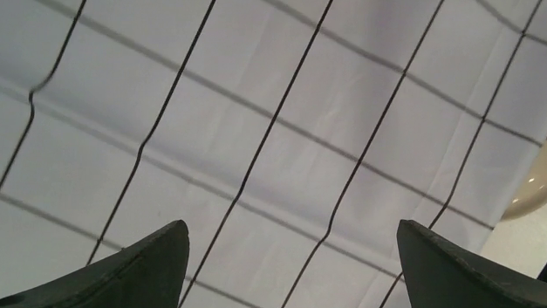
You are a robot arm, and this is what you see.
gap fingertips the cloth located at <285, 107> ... 172 mm.
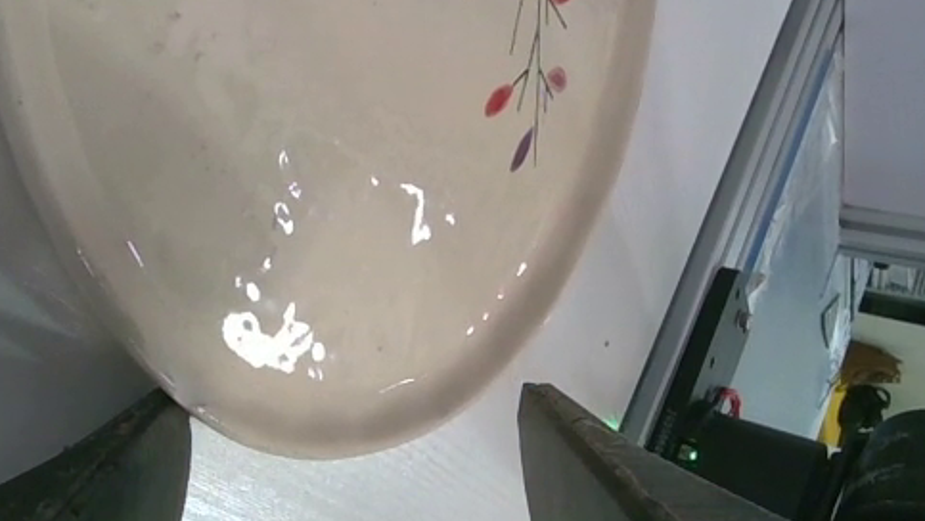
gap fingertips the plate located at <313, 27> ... 67 mm.
